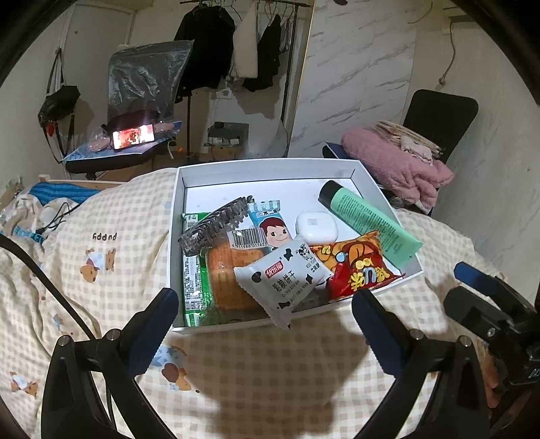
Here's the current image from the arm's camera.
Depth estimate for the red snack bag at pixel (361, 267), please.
Roughly 0.171 metres
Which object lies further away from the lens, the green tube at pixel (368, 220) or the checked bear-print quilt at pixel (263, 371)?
The green tube
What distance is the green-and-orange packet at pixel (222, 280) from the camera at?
Roughly 0.158 metres
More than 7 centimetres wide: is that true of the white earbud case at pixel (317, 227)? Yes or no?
No
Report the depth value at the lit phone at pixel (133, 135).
Roughly 0.562 metres
